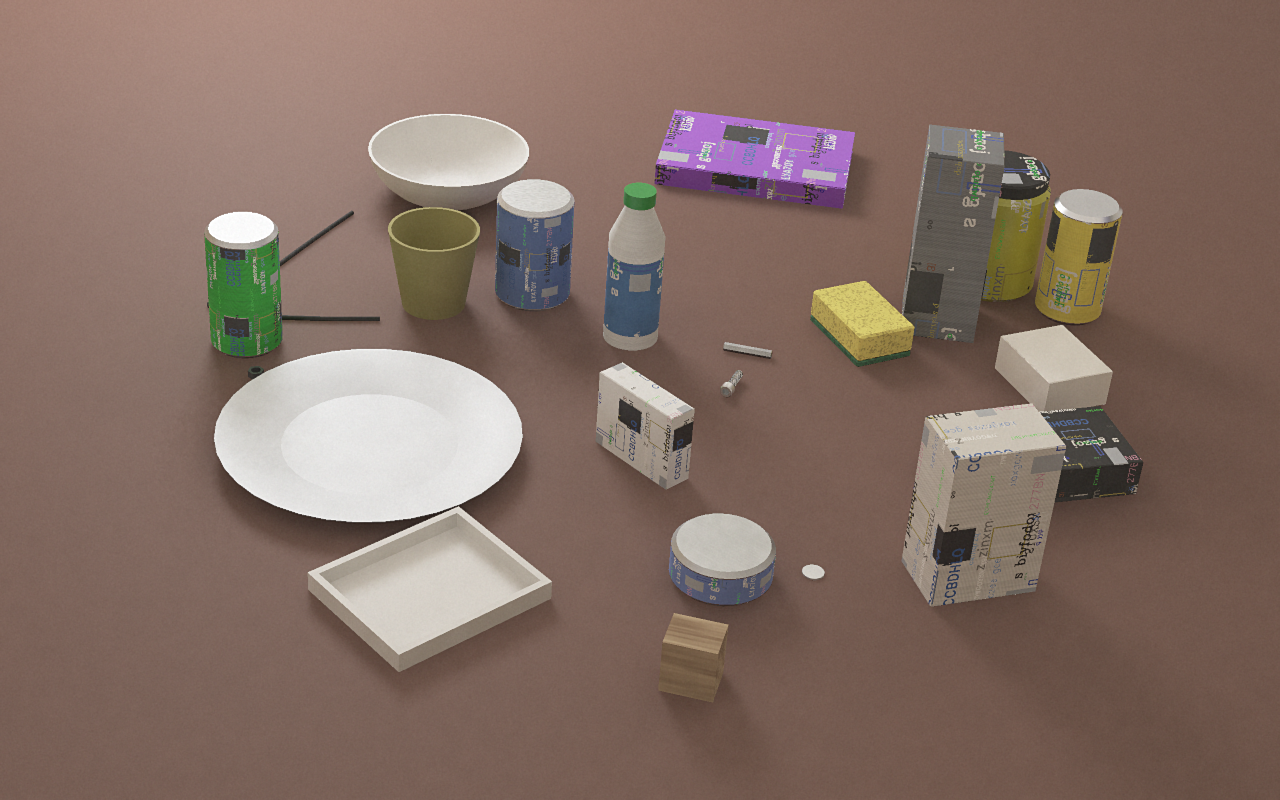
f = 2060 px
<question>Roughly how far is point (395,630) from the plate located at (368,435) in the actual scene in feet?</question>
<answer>0.9 feet</answer>
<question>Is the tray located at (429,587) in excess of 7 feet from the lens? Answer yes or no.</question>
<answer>No</answer>
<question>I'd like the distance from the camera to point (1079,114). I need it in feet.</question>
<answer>8.1 feet</answer>
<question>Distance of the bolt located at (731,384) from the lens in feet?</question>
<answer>6.2 feet</answer>
